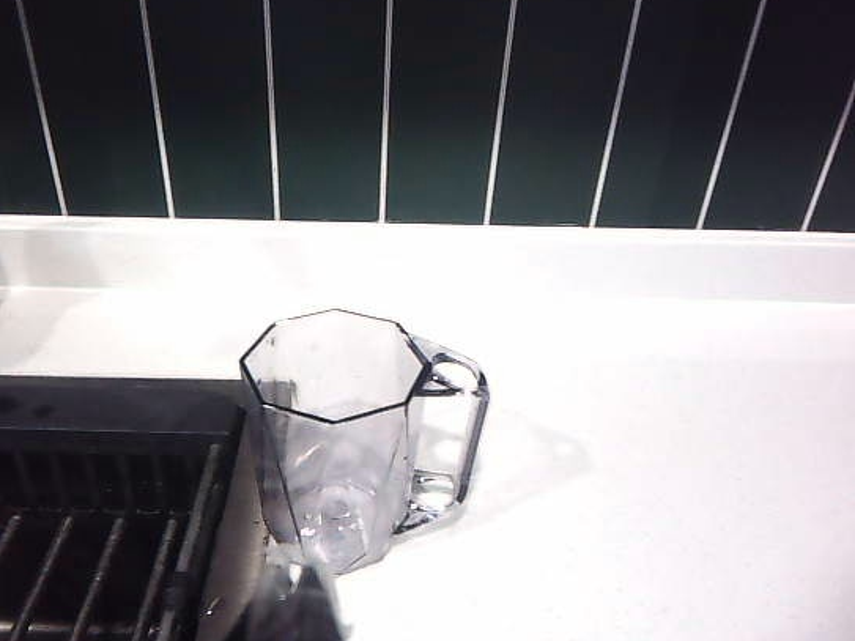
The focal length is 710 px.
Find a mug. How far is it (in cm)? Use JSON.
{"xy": [367, 433], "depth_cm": 28.3}
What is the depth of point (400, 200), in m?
0.520
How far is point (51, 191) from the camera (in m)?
0.516
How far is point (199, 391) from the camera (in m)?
0.438
